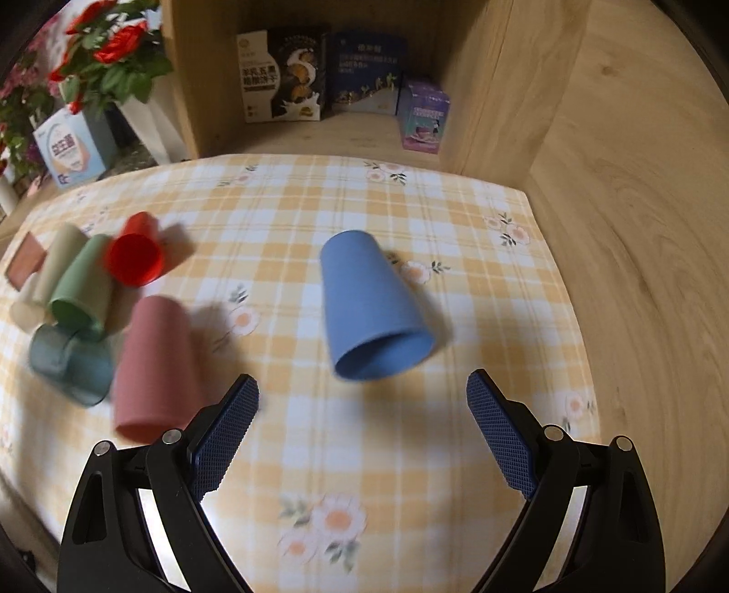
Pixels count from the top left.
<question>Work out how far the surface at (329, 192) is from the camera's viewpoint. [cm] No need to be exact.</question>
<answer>34</answer>
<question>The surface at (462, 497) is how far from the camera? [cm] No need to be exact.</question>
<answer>17</answer>
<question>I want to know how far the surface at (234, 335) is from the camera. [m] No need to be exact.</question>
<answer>0.23</answer>
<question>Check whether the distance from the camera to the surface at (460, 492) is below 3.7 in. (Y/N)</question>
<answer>N</answer>
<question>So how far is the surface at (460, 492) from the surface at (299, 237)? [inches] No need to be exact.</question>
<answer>11</answer>
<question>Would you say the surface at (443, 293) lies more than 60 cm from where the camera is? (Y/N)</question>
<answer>N</answer>
